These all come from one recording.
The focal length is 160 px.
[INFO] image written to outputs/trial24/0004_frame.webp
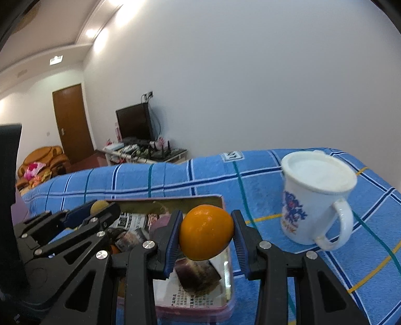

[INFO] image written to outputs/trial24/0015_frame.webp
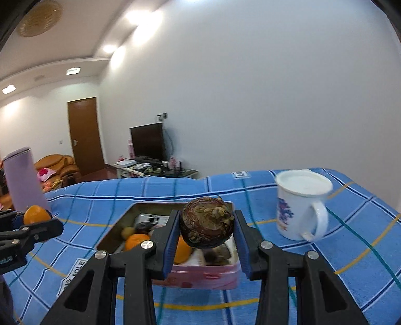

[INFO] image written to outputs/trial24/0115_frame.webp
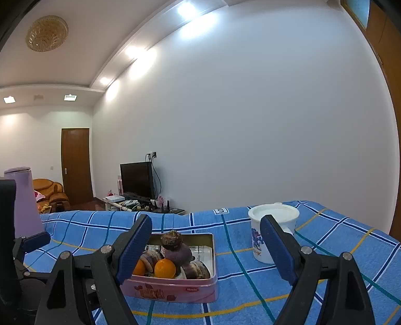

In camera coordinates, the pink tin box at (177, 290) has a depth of 16.3 cm.
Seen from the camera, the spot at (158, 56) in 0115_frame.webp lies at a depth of 191.8 cm.
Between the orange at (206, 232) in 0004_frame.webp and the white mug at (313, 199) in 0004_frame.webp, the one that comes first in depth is the orange.
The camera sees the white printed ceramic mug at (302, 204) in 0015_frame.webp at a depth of 18.7 cm.
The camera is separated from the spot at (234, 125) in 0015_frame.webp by 129.0 cm.
